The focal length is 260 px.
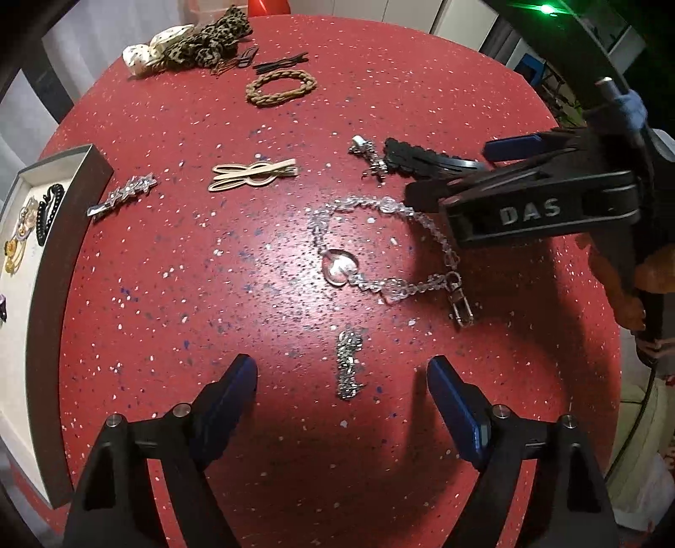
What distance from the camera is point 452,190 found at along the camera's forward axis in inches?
3.97

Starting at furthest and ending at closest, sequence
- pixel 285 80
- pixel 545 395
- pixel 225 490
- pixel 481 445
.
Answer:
pixel 285 80 > pixel 545 395 > pixel 225 490 > pixel 481 445

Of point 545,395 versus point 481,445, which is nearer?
point 481,445

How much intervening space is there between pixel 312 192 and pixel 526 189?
0.371ft

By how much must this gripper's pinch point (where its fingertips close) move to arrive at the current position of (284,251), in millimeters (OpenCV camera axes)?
(-29, -53, 3)

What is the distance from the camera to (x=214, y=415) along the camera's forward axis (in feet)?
0.238

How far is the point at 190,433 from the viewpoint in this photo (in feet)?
0.210

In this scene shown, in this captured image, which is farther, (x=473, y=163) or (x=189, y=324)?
(x=473, y=163)

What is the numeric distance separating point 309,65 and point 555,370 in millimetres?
340

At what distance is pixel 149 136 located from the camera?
14.5 cm

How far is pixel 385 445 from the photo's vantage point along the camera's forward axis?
0.380 ft

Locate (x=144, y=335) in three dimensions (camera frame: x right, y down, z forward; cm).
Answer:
(-10.9, 2.7, 11.3)

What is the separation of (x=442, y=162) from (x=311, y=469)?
20.5cm

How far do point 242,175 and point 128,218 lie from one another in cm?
8.6

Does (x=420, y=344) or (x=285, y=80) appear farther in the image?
(x=285, y=80)

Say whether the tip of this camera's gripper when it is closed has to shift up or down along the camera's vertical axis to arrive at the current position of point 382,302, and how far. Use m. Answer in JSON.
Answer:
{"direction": "up", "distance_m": 0.027}

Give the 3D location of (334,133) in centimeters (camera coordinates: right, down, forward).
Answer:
(-0.4, -10.7, 15.9)

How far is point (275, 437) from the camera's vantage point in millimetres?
111

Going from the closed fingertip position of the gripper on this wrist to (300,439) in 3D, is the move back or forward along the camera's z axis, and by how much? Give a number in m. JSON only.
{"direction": "back", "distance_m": 0.018}

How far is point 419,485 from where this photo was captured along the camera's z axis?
11.1 cm

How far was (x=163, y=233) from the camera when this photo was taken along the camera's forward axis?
0.128 meters

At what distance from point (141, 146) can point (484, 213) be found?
0.238 metres

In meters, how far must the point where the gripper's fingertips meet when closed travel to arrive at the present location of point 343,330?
0.014

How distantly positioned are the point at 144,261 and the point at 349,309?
12.5 cm

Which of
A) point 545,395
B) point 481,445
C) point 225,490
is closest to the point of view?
point 481,445

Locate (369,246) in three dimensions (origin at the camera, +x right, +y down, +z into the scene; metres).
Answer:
(0.016, -0.022, 0.140)

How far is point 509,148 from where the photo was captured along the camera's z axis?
15.0cm
